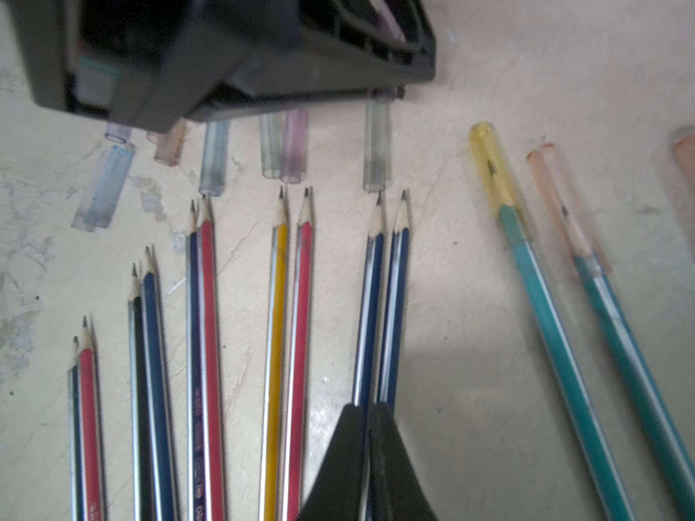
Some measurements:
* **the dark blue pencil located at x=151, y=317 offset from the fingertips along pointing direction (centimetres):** 6.0
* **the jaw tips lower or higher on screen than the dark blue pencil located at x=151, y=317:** lower
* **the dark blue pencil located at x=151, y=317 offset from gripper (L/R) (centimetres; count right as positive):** -11.3
